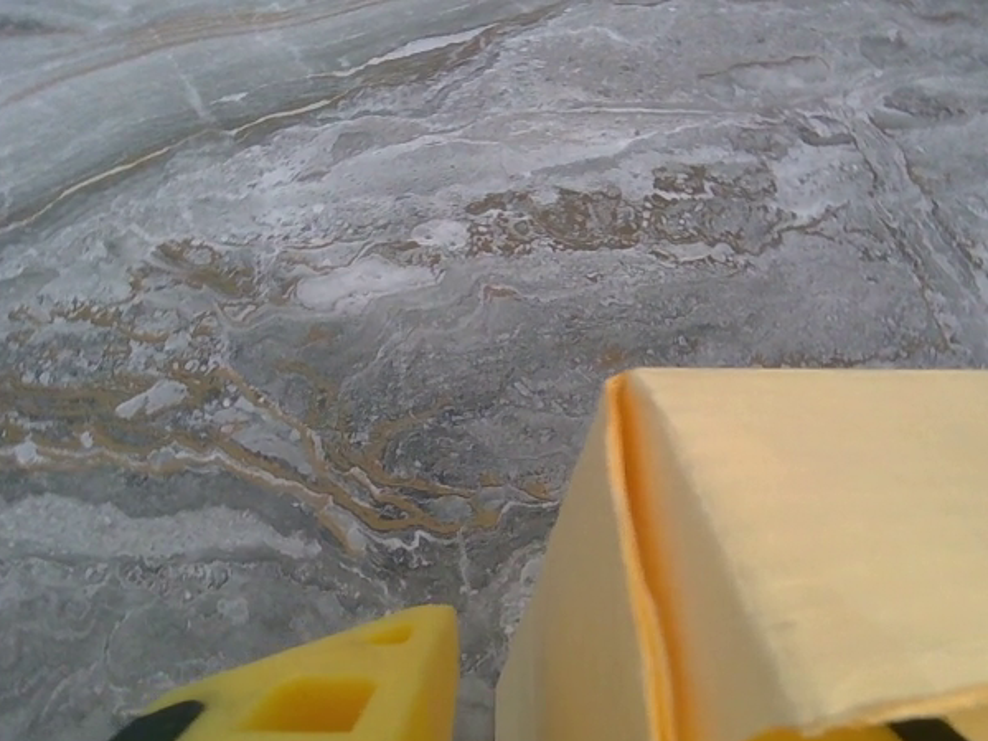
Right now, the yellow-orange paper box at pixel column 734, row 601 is 40 mm from the gripper tips.
